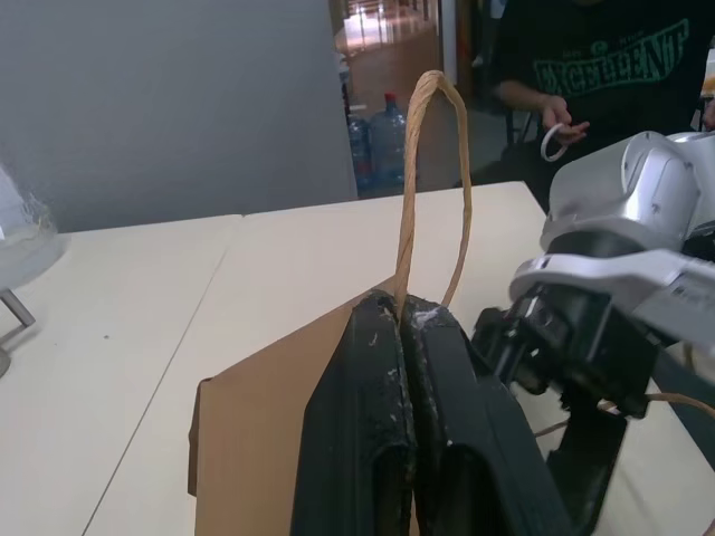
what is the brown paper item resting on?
it's on the white table.

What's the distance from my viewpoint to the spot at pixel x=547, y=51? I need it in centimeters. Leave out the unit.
95.1

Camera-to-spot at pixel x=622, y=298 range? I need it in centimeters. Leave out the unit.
16.5

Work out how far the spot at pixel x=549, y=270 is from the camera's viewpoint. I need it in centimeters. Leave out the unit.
18.0

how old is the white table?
the photo can't show how old the table is.

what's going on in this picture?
a dark gripper is over a brown paper item with a cord loop on a white table, with another robot arm on the right and someone in a dark printed shirt in the background.

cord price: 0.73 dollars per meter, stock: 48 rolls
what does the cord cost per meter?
0.73 dollars

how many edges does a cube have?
12 edges

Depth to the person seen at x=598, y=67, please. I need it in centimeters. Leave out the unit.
92.1

